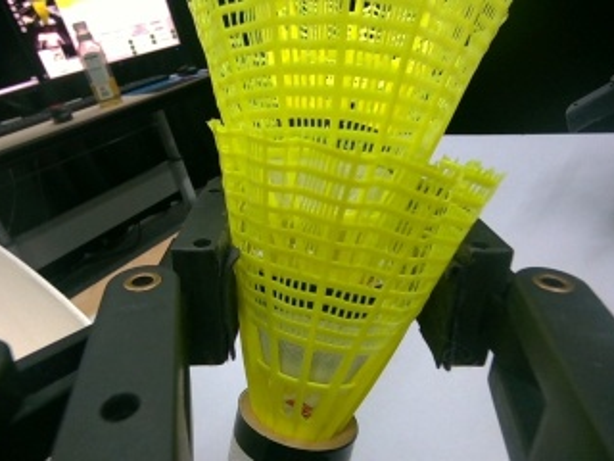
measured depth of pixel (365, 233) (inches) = 2.9
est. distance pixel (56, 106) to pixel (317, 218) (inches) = 66.7
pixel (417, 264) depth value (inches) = 3.1
